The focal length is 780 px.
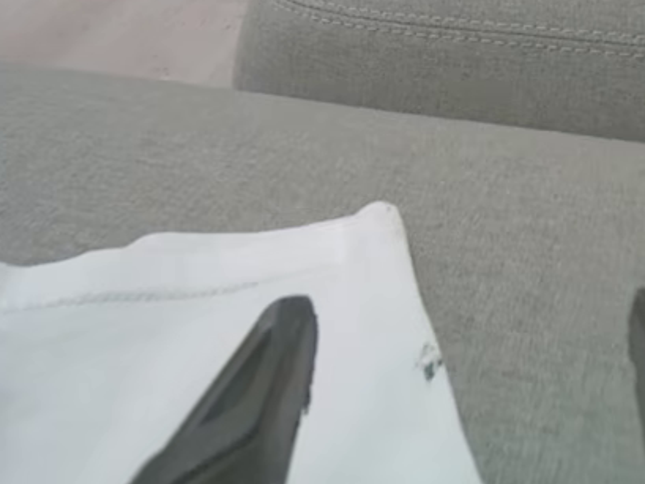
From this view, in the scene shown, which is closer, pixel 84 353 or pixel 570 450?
pixel 570 450

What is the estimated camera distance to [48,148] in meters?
0.268

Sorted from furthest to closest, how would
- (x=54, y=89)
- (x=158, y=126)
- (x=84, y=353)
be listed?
(x=54, y=89)
(x=158, y=126)
(x=84, y=353)

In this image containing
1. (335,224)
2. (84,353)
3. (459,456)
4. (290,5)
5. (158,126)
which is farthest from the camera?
(290,5)

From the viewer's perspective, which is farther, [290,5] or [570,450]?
[290,5]

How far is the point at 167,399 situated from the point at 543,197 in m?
0.117

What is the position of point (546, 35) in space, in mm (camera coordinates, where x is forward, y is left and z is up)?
(358, -105, 98)

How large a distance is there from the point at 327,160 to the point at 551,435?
0.120 m

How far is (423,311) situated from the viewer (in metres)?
0.177

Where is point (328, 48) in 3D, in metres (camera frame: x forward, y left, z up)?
(0.405, -0.004, 0.099)

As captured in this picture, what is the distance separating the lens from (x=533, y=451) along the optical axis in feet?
0.494

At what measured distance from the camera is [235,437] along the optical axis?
0.282ft

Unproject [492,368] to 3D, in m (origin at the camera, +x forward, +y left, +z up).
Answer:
(0.168, -0.037, -0.028)

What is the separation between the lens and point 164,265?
20.0 centimetres

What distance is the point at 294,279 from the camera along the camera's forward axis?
19.2 centimetres

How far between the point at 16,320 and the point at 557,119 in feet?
0.853

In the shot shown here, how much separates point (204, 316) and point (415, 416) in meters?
0.058

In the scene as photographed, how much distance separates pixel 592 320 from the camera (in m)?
0.175

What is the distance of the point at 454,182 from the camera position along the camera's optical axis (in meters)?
0.227

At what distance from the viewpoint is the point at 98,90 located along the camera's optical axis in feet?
0.992

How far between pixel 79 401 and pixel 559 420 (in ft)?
0.330

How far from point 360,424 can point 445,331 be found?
33 mm

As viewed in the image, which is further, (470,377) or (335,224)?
(335,224)
